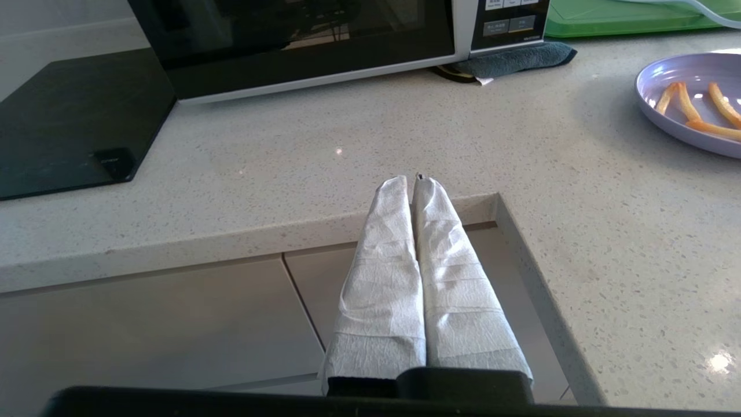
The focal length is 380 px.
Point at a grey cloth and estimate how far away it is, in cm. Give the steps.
Position in the image: (551, 54)
Opposite edges: (460, 71), (573, 49)
Apparent size = √((573 - 460)² + (71 - 49)²) = 115 px
Real size ≈ 15.8 cm
Distance = focal length × real size / apparent size = 380 × 15.8 / 115 = 52.2 cm
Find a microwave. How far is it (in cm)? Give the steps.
Position in the image: (240, 48)
Opposite edges: (154, 51), (493, 51)
Apparent size = 493 - 154 = 339 px
Real size ≈ 42.0 cm
Distance = focal length × real size / apparent size = 380 × 42.0 / 339 = 47.1 cm
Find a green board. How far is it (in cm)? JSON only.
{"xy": [580, 18], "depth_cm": 54.2}
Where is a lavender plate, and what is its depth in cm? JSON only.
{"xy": [701, 68], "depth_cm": 42.7}
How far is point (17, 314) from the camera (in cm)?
35.8
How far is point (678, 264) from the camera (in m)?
0.274
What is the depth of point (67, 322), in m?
0.374
